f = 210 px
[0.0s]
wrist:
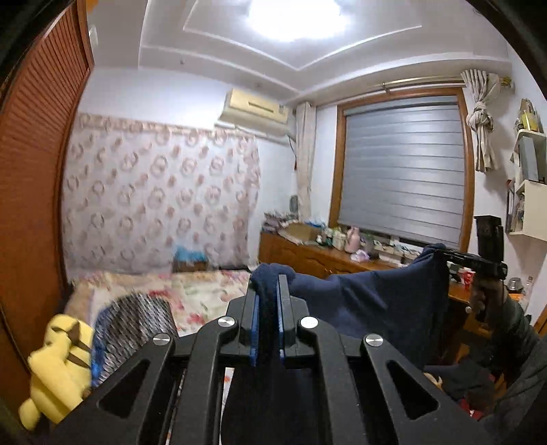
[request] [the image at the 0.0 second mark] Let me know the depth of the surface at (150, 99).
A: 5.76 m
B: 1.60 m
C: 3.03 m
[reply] B
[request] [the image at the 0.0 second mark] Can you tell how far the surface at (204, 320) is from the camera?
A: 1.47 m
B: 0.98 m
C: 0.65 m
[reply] B
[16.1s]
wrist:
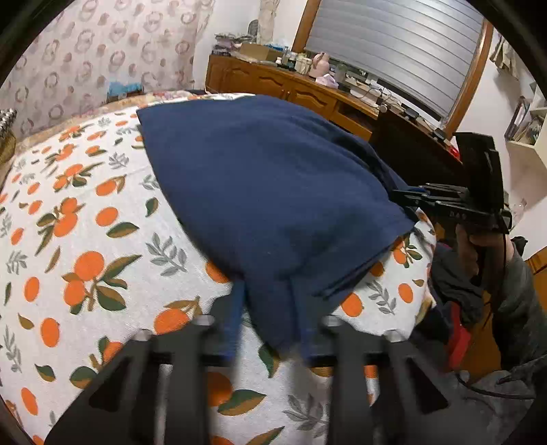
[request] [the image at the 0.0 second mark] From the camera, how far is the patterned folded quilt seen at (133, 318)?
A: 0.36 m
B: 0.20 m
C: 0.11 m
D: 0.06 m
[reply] A
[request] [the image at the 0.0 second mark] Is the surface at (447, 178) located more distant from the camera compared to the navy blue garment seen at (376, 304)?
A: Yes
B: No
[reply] A
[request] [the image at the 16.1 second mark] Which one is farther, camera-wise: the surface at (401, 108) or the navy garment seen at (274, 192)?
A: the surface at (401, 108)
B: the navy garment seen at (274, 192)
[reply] A
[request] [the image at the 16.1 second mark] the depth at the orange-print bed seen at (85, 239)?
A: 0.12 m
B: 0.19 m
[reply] A
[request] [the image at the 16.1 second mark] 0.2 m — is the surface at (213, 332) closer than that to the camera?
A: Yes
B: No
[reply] A
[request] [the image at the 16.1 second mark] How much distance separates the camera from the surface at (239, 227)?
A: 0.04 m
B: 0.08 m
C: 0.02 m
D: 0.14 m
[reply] D
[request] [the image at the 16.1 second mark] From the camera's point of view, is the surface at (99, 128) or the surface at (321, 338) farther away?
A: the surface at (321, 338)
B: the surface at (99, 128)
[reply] B
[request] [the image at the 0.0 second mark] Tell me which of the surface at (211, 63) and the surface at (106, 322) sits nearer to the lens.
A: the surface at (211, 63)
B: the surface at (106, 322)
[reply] B
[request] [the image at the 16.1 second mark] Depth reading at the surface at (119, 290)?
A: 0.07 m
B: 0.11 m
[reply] B
